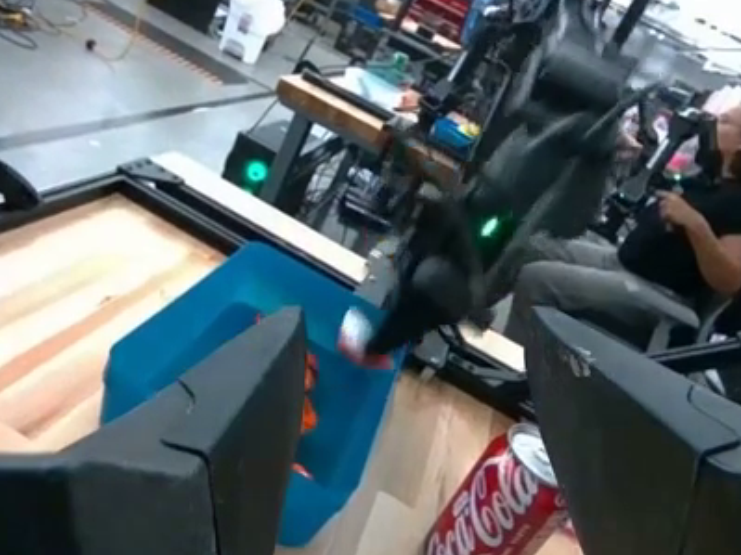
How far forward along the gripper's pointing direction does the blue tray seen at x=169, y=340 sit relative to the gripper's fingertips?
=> approximately 33.4 cm
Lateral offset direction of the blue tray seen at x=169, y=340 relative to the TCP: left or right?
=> left
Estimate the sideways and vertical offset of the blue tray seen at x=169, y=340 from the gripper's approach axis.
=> left: 17.3 cm and down: 19.4 cm
